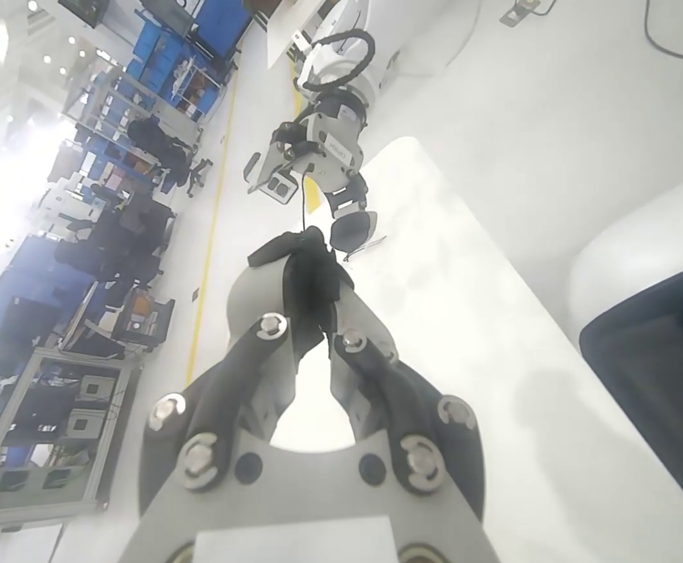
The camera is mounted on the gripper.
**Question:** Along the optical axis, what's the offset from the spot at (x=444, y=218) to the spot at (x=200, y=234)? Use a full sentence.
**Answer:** Relative to the camera, the spot at (x=200, y=234) is deeper than the spot at (x=444, y=218) by 9.4 ft.

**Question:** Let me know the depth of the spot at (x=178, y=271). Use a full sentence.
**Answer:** Along the camera's viewing axis, the spot at (x=178, y=271) is 10.8 ft out.

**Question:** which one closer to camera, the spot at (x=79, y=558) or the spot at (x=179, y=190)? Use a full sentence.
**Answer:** Measured from the camera, the closer of the spot at (x=79, y=558) and the spot at (x=179, y=190) is the spot at (x=79, y=558).

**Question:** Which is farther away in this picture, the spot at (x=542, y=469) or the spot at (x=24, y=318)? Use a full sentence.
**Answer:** Looking at the spot at (x=542, y=469) and the spot at (x=24, y=318), the one further back is the spot at (x=24, y=318).

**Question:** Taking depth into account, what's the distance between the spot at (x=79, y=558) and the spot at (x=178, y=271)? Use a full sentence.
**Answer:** Between the spot at (x=79, y=558) and the spot at (x=178, y=271), the distance is 8.5 ft.

